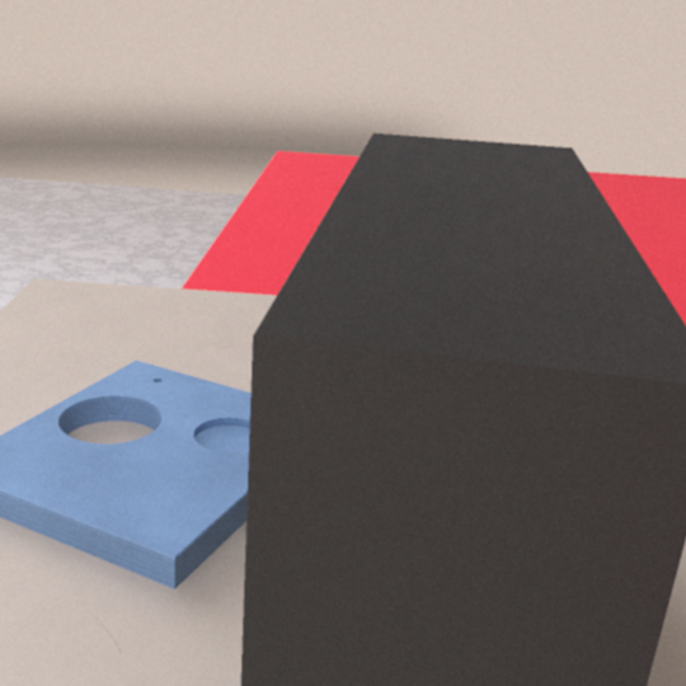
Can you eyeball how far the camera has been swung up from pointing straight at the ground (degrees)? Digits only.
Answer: 67
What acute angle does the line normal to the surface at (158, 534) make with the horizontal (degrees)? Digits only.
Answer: 90
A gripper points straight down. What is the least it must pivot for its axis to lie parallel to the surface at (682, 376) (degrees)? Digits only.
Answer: 89
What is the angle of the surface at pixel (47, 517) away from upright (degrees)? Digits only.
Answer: 0
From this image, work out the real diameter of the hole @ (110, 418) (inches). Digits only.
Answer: 1.9
